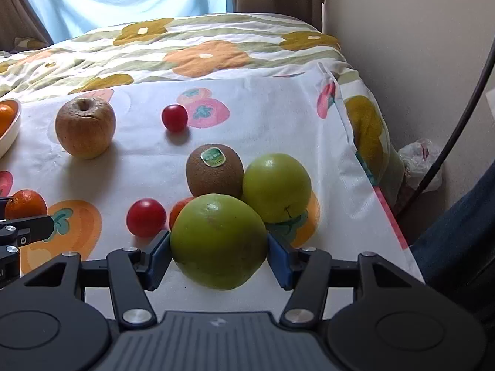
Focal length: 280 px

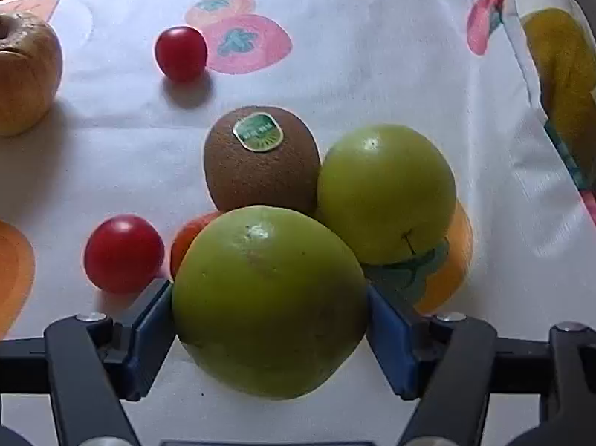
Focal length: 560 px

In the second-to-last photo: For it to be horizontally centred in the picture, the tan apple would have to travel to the right.
